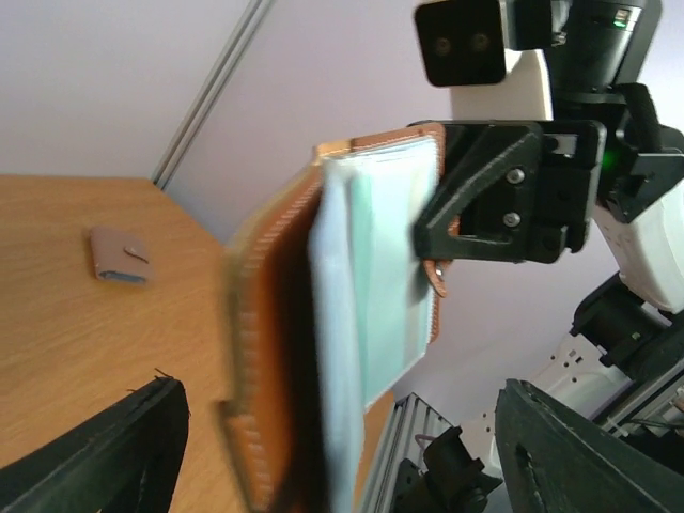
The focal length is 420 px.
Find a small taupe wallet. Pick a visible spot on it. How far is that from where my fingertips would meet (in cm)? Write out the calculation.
Where the fingertips would meet: at (341, 401), depth ≈ 9.5 cm
Small taupe wallet: at (120, 253), depth ≈ 61.4 cm
Ahead = object depth − fingertip depth = 61.4 − 9.5 = 51.9 cm
Right of the fingertips ≈ -32.3 cm
Down from the fingertips ≈ -3.3 cm
Distance = √(ahead² + right² + down²) = √(51.9² + (-32.3)² + (-3.3)²) = 61.2 cm
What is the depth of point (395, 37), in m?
0.76
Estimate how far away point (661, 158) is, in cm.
26.8
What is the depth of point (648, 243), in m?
0.34
